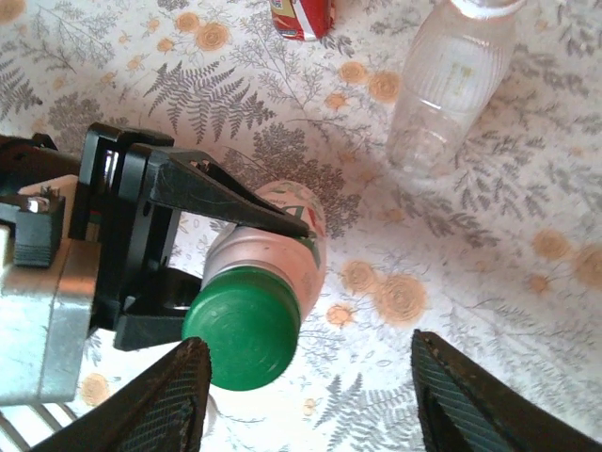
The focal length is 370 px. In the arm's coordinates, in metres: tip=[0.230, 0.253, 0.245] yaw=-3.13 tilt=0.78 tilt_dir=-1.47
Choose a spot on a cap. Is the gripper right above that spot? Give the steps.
Cap: at (244, 326)
Spot straight below the gripper: (335, 348)
Error right in the picture ~ -0.023 m
Error up in the picture ~ 0.008 m
Picture right, in the arm's axes = (cos(yaw), sin(yaw)) = (cos(-3.13), sin(-3.13)) = (-1.000, -0.012)
Picture up, in the arm's axes = (-sin(yaw), cos(yaw)) = (0.012, -1.000)
Move = error right * picture right + error up * picture up = -0.023 * (-1.000, -0.012) + 0.008 * (0.012, -1.000) = (0.023, -0.008) m
New position = tip + move = (0.230, 0.253) + (0.023, -0.008) = (0.253, 0.245) m
Distance to move = sqrt(0.023**2 + (-0.008)**2) = 0.024 m
Lined up (within 0.02 m)? 0.024 >= 0.02, so no
